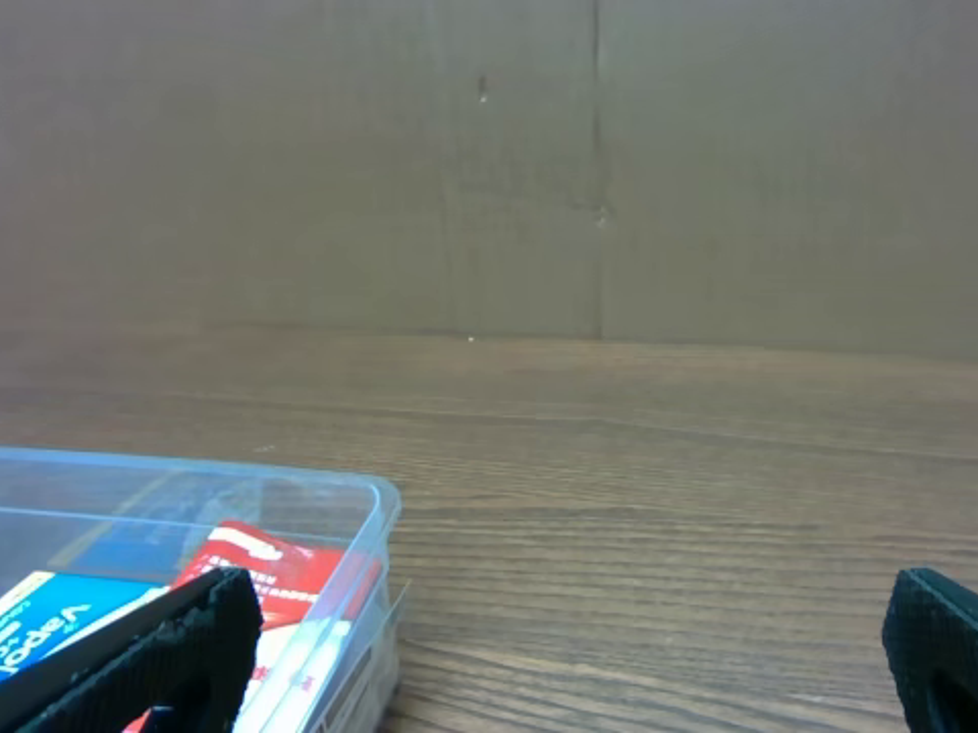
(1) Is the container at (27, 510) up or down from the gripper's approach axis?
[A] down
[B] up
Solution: A
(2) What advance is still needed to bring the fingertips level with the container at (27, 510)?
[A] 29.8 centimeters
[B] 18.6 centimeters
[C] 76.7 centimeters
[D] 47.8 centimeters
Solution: B
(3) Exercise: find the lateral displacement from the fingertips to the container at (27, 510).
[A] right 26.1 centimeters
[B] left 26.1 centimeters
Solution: B
